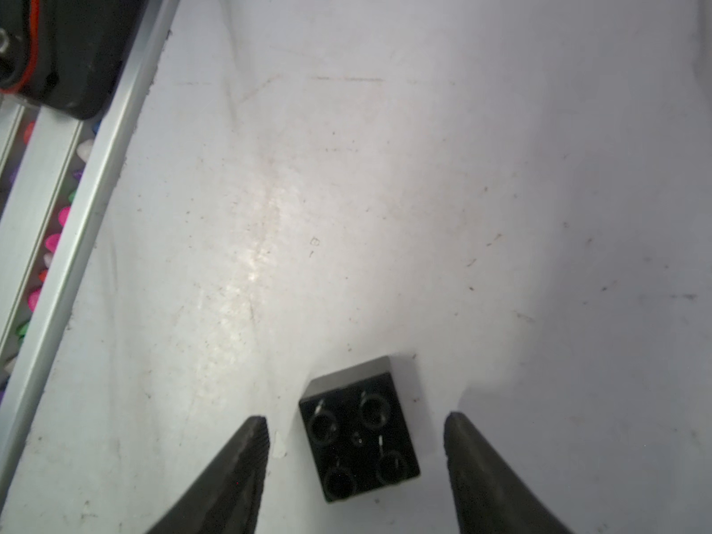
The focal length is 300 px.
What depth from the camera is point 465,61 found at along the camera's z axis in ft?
0.376

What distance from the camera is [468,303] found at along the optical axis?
113 mm

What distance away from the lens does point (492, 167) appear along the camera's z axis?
11.3 centimetres

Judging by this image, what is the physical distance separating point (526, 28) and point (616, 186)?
6.5cm

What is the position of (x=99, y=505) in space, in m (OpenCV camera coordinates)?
(-0.104, 0.090, 0.121)

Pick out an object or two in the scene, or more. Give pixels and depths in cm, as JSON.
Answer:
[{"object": "black lego brick", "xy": [358, 430], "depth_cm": 9.7}]

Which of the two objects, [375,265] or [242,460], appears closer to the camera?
[242,460]

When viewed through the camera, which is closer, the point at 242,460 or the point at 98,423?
the point at 242,460

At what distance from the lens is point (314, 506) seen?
0.116 metres

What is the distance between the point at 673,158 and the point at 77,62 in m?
0.231

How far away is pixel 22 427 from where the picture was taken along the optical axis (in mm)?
126

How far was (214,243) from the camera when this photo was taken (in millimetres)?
120

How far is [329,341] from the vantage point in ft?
0.382

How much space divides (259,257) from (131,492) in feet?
0.334

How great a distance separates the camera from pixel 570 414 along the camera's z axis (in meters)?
0.110

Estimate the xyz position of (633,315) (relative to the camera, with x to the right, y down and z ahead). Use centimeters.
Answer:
(10.0, 1.6, 10.9)

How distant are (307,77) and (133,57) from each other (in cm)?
7.6

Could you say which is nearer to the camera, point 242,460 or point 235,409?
point 242,460
